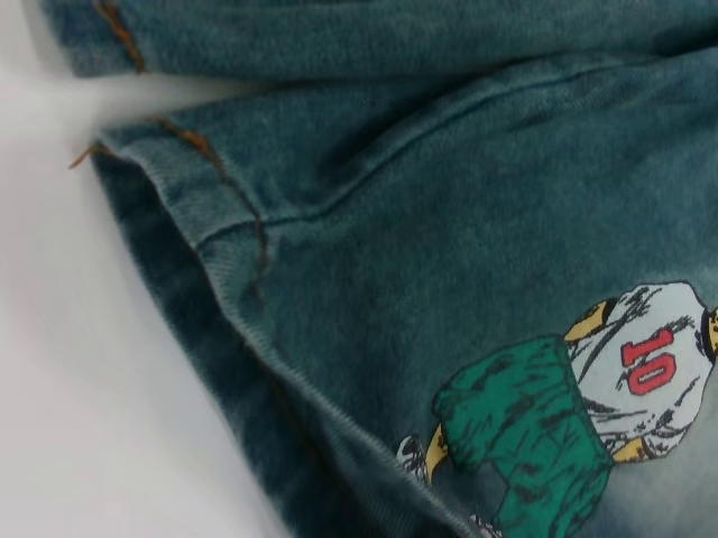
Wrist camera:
Please tell me the depth of the surface at x=218, y=93 as seen from the camera. Answer in inches. Answer in a sentence.
=> The estimated depth of the surface at x=218, y=93 from the camera is 6.2 inches.
What distance is the surface at x=63, y=502 from the camera at? Answer in inches. Answer in a sentence.
=> The surface at x=63, y=502 lies at roughly 5.3 inches from the camera.
How far does the camera sit from the surface at x=61, y=395? Answer in inches. Answer in a sentence.
=> The range from the camera to the surface at x=61, y=395 is 5.4 inches.
distance the surface at x=88, y=267 and the surface at x=28, y=151
Answer in inches. Answer in a sentence.
=> The distance from the surface at x=88, y=267 to the surface at x=28, y=151 is 1.0 inches.
Based on this photo, what's the distance between the surface at x=61, y=395 and the surface at x=63, y=502? Answer in inches. Answer in a sentence.
=> The surface at x=63, y=502 lies at a distance from the surface at x=61, y=395 of about 0.8 inches.
Estimate depth: the surface at x=238, y=39. Answer in inches. Answer in a sentence.
=> From the viewpoint of this photo, the surface at x=238, y=39 is 5.8 inches away.
What's the length of the vector from the surface at x=365, y=37 to the surface at x=218, y=93? Answer in inches. Answer in a sentence.
=> A straight line from the surface at x=365, y=37 to the surface at x=218, y=93 would be 1.4 inches long.
